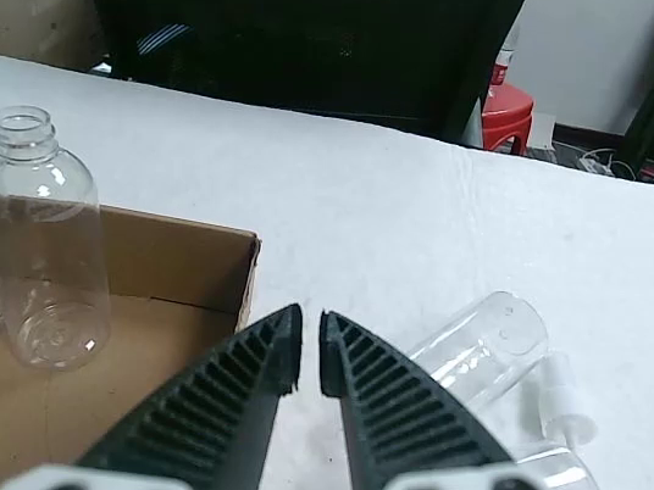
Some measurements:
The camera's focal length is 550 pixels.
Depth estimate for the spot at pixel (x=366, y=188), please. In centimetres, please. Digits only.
39.2
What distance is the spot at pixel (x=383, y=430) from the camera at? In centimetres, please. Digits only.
9.2
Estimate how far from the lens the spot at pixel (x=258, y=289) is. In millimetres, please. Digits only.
301
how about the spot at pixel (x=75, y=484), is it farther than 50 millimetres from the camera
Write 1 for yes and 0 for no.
1
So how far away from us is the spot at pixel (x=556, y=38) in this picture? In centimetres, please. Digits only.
162.2
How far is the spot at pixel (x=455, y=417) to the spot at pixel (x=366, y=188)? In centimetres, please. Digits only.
30.6
